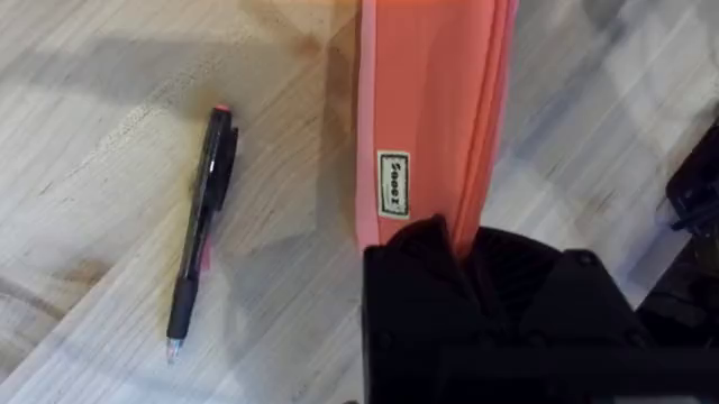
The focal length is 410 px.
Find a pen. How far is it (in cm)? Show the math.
Position in the image: (199, 247)
Opposite edges: (178, 354), (227, 106)
Apparent size = √((227 − 178)² + (354 − 106)²) = 253 px
Physical size ≈ 14.2 cm
Depth = focal length × physical size / apparent size = 410 × 14.2 / 253 = 23.0 cm
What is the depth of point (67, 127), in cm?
20.1
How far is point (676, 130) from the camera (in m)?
0.362
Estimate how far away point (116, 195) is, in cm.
21.2
